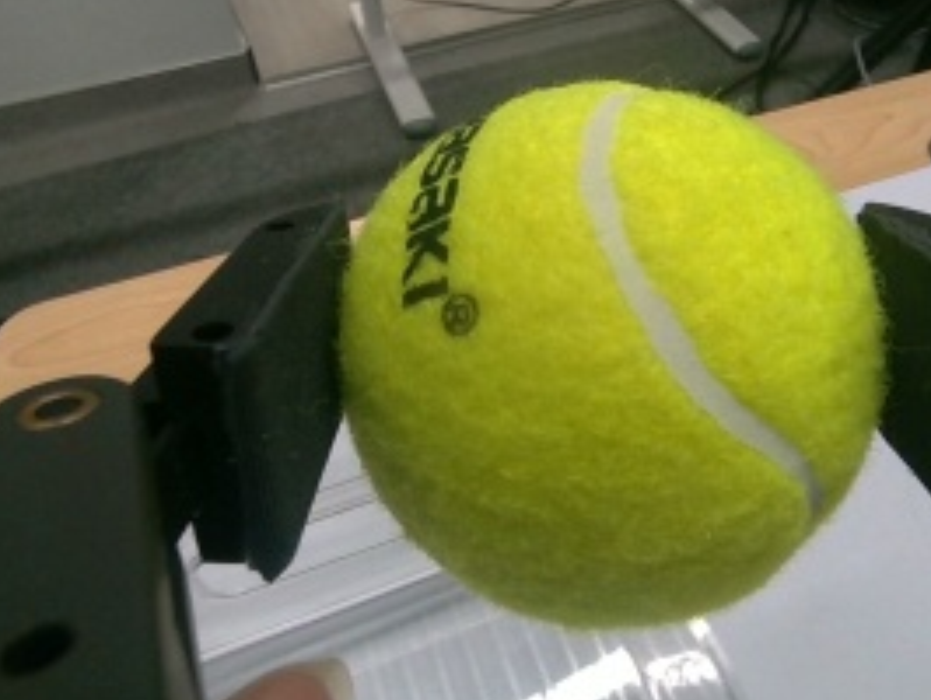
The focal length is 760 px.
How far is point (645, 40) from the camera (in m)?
1.898
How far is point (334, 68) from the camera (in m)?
1.766
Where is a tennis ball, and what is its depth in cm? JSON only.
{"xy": [610, 316], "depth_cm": 6.3}
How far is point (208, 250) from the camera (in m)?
1.367
